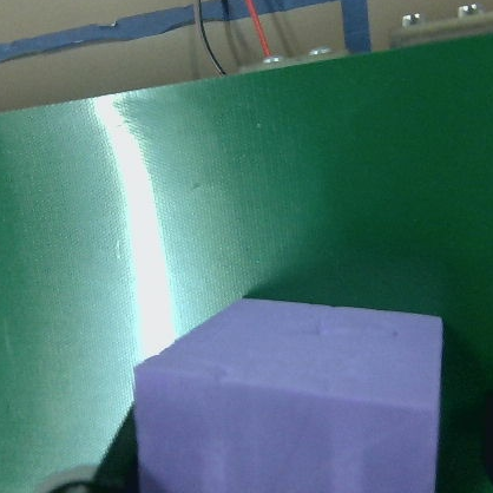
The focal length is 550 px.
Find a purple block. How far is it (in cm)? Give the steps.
Location: (282, 398)
Edge pixels: (136, 396), (439, 396)
Apparent span = 439 - 136 = 303 px
True span ~ 6.2 cm
Depth = focal length * true span / apparent span = 550 * 6.2 / 303 = 11.3 cm
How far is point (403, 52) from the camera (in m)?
0.144
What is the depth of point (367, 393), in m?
0.105
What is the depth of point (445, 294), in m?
0.148
